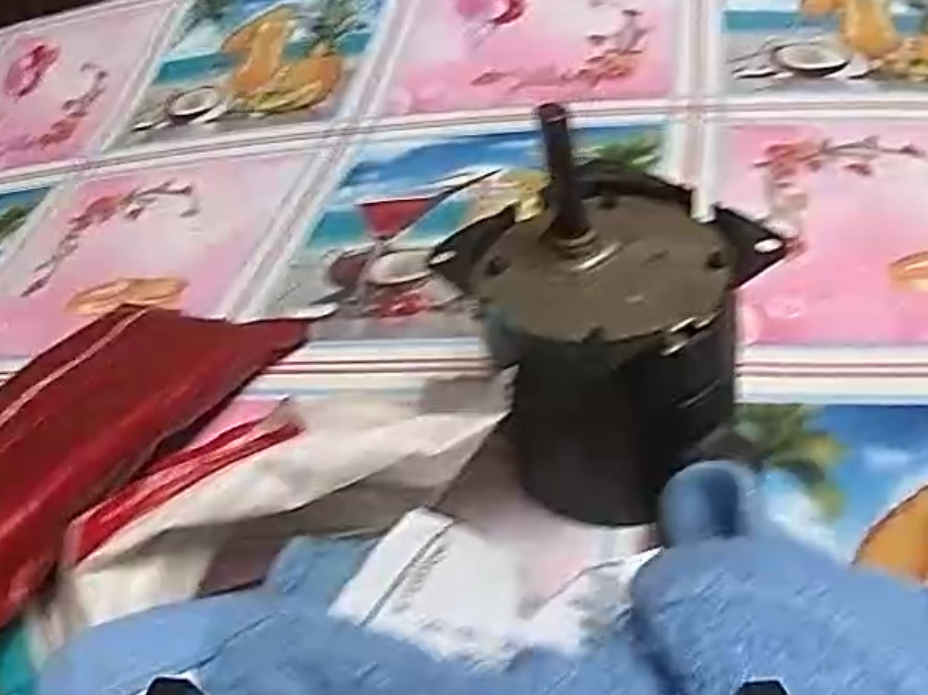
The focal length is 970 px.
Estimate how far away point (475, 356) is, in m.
0.271
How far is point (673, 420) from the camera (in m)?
0.196
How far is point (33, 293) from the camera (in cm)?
36.0
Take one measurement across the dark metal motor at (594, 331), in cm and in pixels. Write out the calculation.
Actual size ≈ 7.2 cm
Edge pixels: (443, 244), (733, 412)
Size in pixels = √((733 - 443)² + (412 - 244)²) = 335 px
